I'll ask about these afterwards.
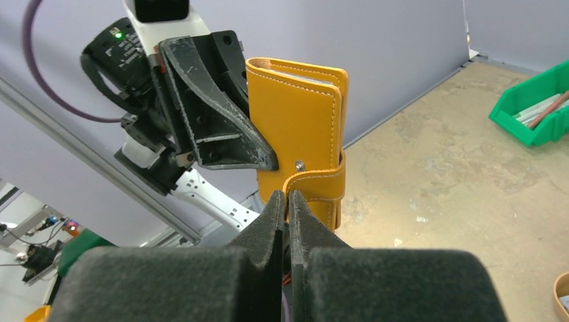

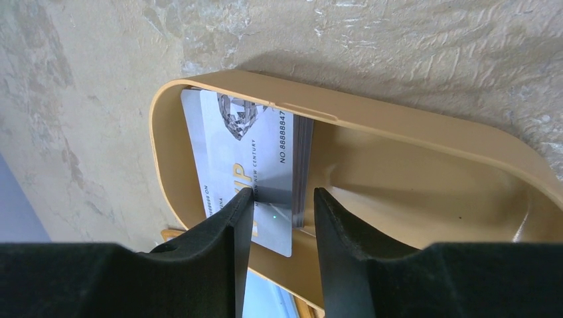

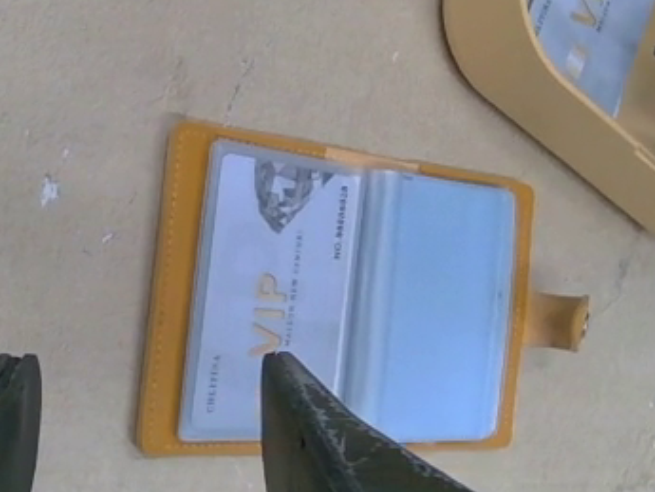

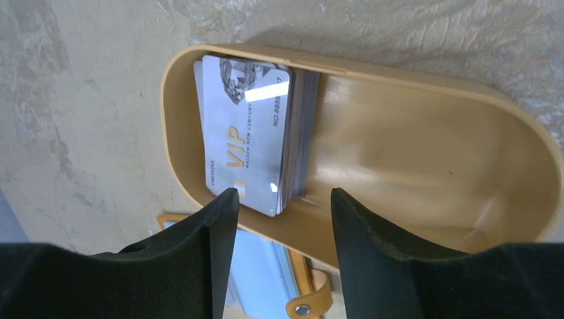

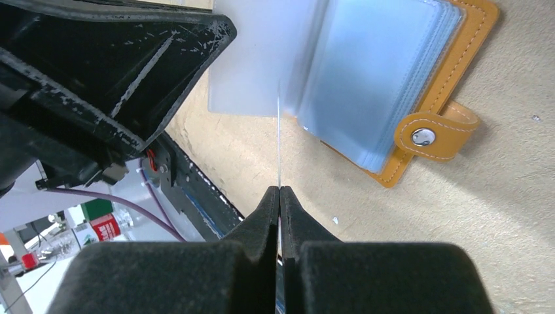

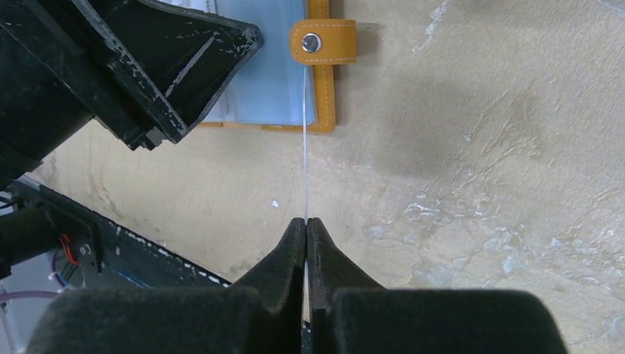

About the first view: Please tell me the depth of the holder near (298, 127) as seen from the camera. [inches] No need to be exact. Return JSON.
{"estimate_in": 6}
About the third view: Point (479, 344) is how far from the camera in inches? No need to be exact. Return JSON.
{"estimate_in": 12}
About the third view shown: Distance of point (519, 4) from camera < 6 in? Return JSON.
{"estimate": false}
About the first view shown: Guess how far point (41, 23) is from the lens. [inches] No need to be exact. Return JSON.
{"estimate_in": 22}
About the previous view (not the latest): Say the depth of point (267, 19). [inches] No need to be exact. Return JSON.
{"estimate_in": 6}
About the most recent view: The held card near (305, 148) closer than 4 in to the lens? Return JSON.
{"estimate": false}
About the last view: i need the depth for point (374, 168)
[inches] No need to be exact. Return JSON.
{"estimate_in": 9}
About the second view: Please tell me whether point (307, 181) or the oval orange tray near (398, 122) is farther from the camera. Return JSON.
{"estimate": "point (307, 181)"}
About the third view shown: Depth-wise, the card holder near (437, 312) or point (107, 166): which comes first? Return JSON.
{"estimate": "point (107, 166)"}
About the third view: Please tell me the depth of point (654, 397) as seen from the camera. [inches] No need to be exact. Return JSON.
{"estimate_in": 16}
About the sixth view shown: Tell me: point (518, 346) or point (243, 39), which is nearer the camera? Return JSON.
{"estimate": "point (518, 346)"}
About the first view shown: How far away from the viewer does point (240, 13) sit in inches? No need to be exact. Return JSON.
{"estimate_in": 26}
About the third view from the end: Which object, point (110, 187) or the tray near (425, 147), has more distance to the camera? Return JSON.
{"estimate": "point (110, 187)"}
